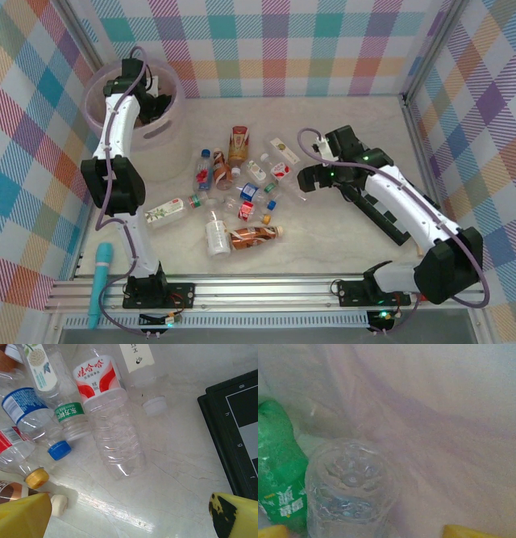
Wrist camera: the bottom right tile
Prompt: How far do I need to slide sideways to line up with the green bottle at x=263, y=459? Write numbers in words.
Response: Eight centimetres left.

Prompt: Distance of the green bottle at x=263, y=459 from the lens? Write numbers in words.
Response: Eighteen centimetres.

